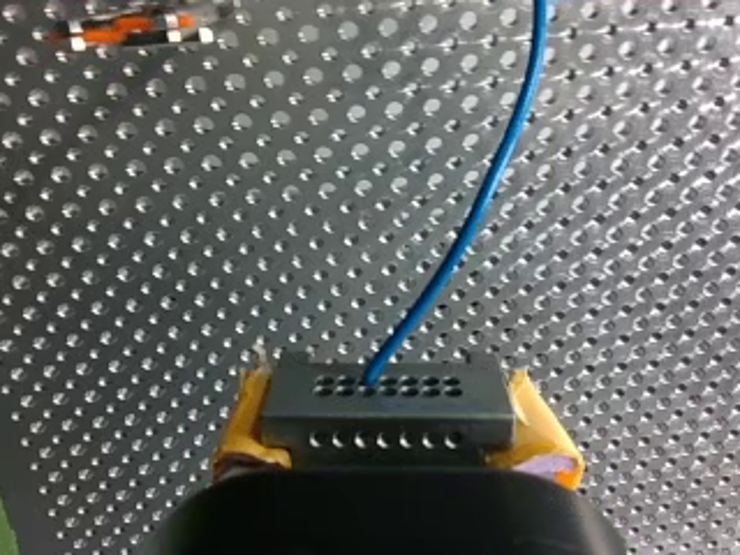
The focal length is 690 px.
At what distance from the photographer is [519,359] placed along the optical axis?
0.431 meters

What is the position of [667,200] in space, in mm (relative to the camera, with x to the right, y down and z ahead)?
(166, -43, 391)

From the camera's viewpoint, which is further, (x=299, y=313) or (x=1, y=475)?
(x=1, y=475)

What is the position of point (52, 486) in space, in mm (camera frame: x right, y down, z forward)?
(-211, 139, 462)

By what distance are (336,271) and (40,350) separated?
0.184 m

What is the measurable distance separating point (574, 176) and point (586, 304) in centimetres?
8.0

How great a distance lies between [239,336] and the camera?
41.9 cm

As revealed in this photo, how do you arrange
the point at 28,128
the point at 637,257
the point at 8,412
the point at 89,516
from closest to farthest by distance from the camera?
1. the point at 28,128
2. the point at 637,257
3. the point at 8,412
4. the point at 89,516

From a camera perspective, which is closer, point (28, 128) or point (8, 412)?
point (28, 128)

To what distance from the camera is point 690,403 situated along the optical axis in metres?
0.451

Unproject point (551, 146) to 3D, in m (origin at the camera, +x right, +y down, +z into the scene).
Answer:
(0.098, -0.070, 0.376)

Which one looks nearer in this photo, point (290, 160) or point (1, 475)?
point (290, 160)

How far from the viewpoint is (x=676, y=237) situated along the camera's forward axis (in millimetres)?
400

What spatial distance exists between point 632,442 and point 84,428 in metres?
0.358

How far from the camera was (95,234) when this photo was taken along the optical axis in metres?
0.389

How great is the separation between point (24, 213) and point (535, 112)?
280 millimetres

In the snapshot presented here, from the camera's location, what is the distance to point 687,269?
1.343ft

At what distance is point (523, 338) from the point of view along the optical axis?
42.5 centimetres

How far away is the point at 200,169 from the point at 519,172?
0.566 feet

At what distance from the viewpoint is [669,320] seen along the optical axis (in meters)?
0.425

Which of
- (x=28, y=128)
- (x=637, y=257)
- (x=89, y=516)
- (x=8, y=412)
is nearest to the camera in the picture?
(x=28, y=128)

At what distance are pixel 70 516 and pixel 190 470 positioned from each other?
0.093 metres

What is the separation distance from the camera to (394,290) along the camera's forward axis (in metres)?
0.410
